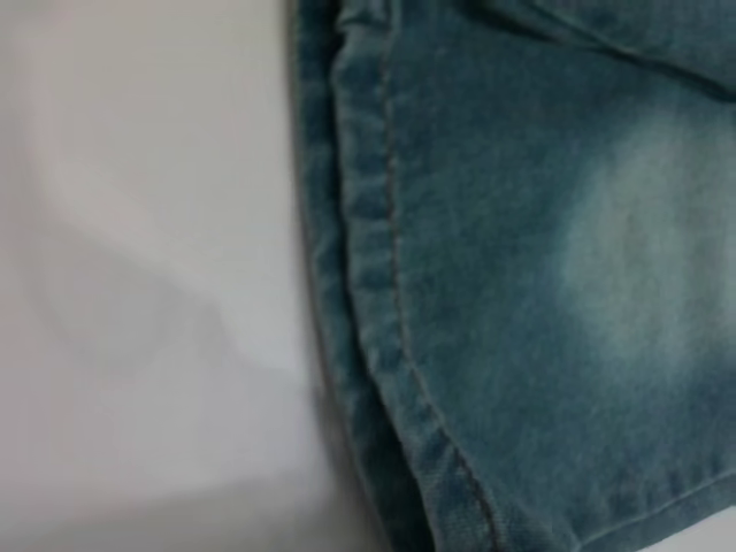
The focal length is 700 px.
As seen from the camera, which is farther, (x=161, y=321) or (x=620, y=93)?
(x=620, y=93)

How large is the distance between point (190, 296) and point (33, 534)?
0.054 meters

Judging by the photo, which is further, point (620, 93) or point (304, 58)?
point (620, 93)

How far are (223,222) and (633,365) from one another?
16.1 cm

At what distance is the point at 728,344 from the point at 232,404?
0.722 feet

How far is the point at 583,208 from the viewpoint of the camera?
22.6 cm

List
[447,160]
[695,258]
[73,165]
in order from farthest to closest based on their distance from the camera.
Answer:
[695,258] > [447,160] > [73,165]

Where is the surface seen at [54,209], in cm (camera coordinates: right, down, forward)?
(-5.8, -1.3, 13.3)

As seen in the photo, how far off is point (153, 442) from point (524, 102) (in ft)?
0.459

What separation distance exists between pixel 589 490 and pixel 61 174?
18.4cm

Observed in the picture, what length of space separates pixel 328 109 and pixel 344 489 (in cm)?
9.3

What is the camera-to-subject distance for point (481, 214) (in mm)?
196

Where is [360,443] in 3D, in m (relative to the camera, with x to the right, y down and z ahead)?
(0.000, 0.041, 0.175)

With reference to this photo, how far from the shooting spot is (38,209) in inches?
5.18

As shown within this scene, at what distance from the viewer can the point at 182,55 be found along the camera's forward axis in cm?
14.8

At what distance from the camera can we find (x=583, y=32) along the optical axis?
199mm

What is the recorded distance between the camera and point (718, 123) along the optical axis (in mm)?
279

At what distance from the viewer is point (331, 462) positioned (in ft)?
0.568

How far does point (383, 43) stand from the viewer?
17.1cm

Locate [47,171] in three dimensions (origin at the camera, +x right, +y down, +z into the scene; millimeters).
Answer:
(-58, -20, 132)

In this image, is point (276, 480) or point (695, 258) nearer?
point (276, 480)

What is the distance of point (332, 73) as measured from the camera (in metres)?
0.164

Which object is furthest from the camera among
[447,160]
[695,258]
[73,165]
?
[695,258]
